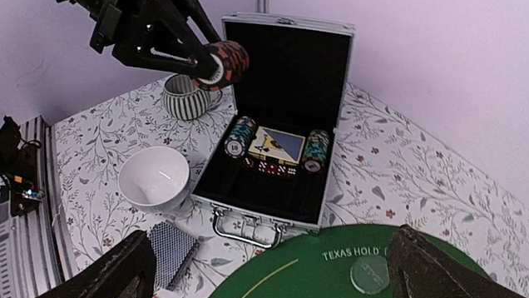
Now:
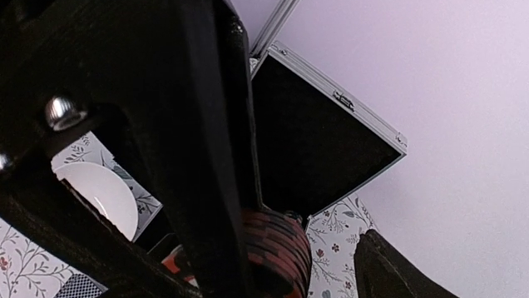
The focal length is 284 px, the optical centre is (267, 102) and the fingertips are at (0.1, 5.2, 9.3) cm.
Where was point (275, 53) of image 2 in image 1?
[229, 18]
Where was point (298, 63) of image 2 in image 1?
[246, 16]
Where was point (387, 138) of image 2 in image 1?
[334, 30]
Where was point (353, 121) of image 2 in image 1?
[301, 31]
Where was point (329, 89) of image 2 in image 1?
[273, 20]
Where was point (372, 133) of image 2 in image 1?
[320, 32]
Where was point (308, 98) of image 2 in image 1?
[265, 34]
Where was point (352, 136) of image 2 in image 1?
[312, 44]
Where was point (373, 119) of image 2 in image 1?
[314, 23]
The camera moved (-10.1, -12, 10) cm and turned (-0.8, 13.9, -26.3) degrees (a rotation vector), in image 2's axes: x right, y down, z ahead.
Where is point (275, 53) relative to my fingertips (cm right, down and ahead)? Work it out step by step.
In image 1: (229, 18)
Lens distortion: small
With the camera's turn undone = (229, 18) rotated by (0.8, -13.9, 26.3) degrees = (203, -15)
Shift in x = 203 - 275 = -72 px
Pixels from centre = 203 - 267 = -64 px
Depth = (focal length * move right - pixels from centre * move ahead) / shift = (284 * (-10.1) - (-64) * 10) / (-72) = (-2868.4 - (-640)) / (-72) = -2228.4 / (-72) = 31.0 cm
Right of the camera = (x - centre x) * depth / focal length = (275 - 267) * 31.0 / 284 = 0.9 cm
Down from the camera = (y - centre y) * depth / focal length = (53 - 102) * 31.0 / 284 = -5.3 cm
From the fingertips = (right, down, depth) - fingertips = (0.9, -5.3, 31.0) - (0.1, 5.2, 9.3) = (0.8, -10.5, 21.7) cm
Would closing now pinch that exact spot? no
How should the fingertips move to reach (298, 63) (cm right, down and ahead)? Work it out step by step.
In image 1: (246, 16)
Lens distortion: small
With the camera's turn undone = (246, 16) rotated by (0.8, -13.9, 26.3) degrees = (220, -7)
Shift in x = 220 - 298 = -78 px
Pixels from centre = 220 - 267 = -47 px
Depth = (focal length * move right - pixels from centre * move ahead) / shift = (284 * (-10.1) - (-47) * 10) / (-78) = (-2868.4 - (-470)) / (-78) = -2398.4 / (-78) = 30.7 cm
Right of the camera = (x - centre x) * depth / focal length = (298 - 267) * 30.7 / 284 = 3.4 cm
Down from the camera = (y - centre y) * depth / focal length = (63 - 102) * 30.7 / 284 = -4.2 cm
From the fingertips = (right, down, depth) - fingertips = (3.4, -4.2, 30.7) - (0.1, 5.2, 9.3) = (3.3, -9.4, 21.4) cm
Would closing now pinch that exact spot? no
